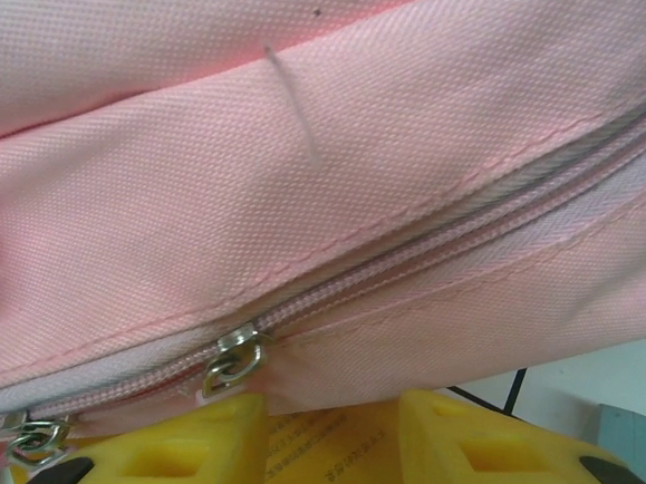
From point (x=124, y=105), how far is point (x=624, y=61)? Measure in inches. Leave out the unit.
Answer: 3.1
What's the range from the camera to point (x=523, y=427)? Measure in inches. Leave out the unit.
Answer: 2.8
Are the camera and point (x=624, y=61) separated by more than 4 inches? (Y/N)
Answer: N
Looking at this photo, what's the depth of point (x=10, y=327)? Measure in inches. Leave out the unit.
Answer: 3.3
How long would a straight line from point (x=523, y=427) to point (x=247, y=144) be? Measure in inches. Leave out the unit.
Answer: 2.5
